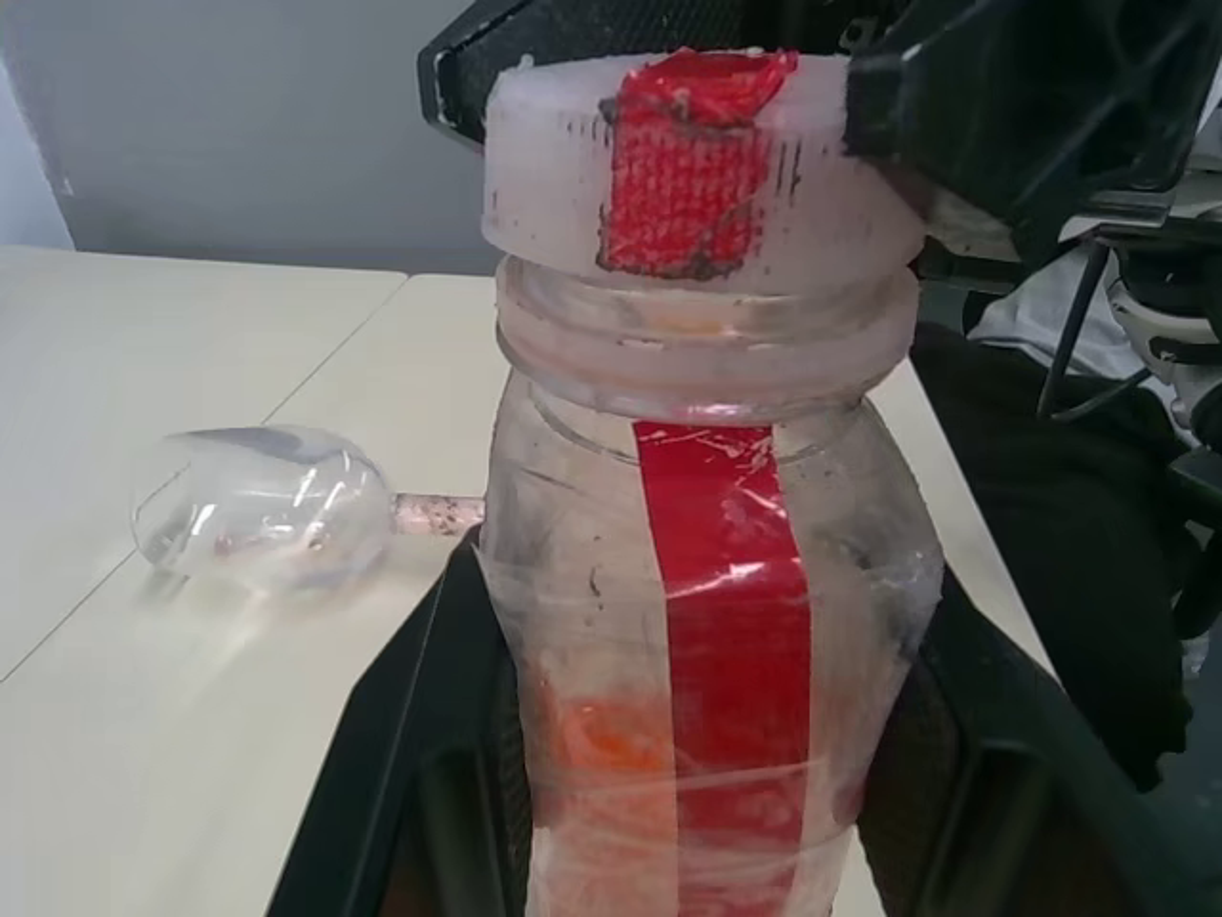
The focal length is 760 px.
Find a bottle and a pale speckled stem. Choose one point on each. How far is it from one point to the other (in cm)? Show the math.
Bottle: at (711, 554), depth: about 5.8 cm
Pale speckled stem: at (422, 514), depth: about 28.6 cm
Gap in the image plane: about 7.9 cm
Depth gap = 28.6 - 5.8 = 22.8 cm
Distance = sqrt(gap in the image plane^2 + depth gap^2) = sqrt(7.9^2 + 22.8^2) = 24.1 cm
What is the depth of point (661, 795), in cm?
6.6
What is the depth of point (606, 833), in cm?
7.1
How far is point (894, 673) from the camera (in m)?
0.064
